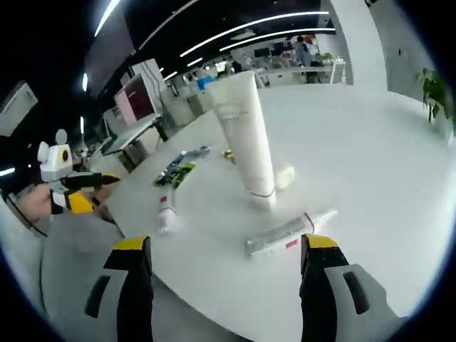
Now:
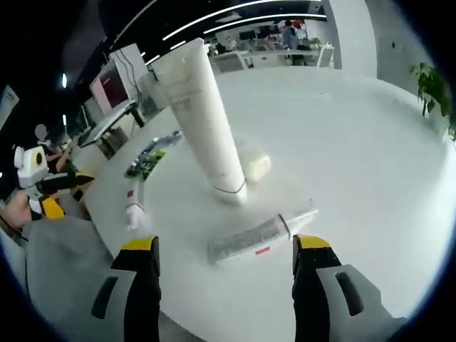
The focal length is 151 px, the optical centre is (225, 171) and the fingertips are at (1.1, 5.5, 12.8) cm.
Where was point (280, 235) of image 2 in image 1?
[307, 230]
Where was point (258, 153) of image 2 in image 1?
[282, 164]
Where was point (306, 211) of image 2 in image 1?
[327, 211]
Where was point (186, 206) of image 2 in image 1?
[219, 210]
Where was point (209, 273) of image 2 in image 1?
[243, 267]
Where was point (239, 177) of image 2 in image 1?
[271, 183]
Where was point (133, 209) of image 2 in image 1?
[166, 213]
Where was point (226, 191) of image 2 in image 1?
[259, 195]
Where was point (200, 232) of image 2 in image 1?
[233, 232]
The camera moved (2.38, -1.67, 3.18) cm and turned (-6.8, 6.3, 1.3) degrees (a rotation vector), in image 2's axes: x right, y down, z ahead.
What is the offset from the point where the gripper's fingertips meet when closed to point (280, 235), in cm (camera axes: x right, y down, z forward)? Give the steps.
Same point in image 1: (307, 230)
Lens distortion: significant, but it mostly cancels in the depth
Without the rotation = (307, 230) rotated by (6.8, -6.3, -1.3) degrees = (285, 206)
Parallax in y = 206 − 235 = -29 px
Pixels from centre = 206 − 171 = 35 px
Depth = (focal length × move down − pixels from centre × move ahead) / parallax = (151 × (-1.67) − 35 × 3.18) / (-29) = (-252.17 − 111.3) / (-29) = -363.47 / (-29) = 12.5 cm
Right of the camera ≈ 5.1 cm
Down from the camera ≈ 6.0 cm
From the fingertips = (right, down, depth) − fingertips = (5.1, 6.0, 12.5) − (1.1, 5.5, 12.8) = (4.0, 0.5, -0.3) cm
If I closed now, would that point be between the fingertips? maybe
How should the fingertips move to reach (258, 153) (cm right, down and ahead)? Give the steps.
Same point in image 1: (282, 164)
Lens distortion: small
Without the rotation = (282, 164) rotated by (6.8, -6.3, -1.3) degrees = (264, 145)
Parallax in y = 145 − 153 = -8 px, too small to triangulate
Depth by eye ≈ 19.9 cm
Right of the camera = (x − centre x) × depth / focal length = (258 − 225) × 19.9 / 151 = 4.3 cm
Down from the camera = (y − centre y) × depth / focal length = (153 − 171) × 19.9 / 151 = -2.4 cm
From the fingertips = (right, down, depth) − fingertips = (4.3, -2.4, 19.9) − (1.1, 5.5, 12.8) = (3.2, -7.9, 7.1) cm
If I closed now, would that point be between the fingertips? no
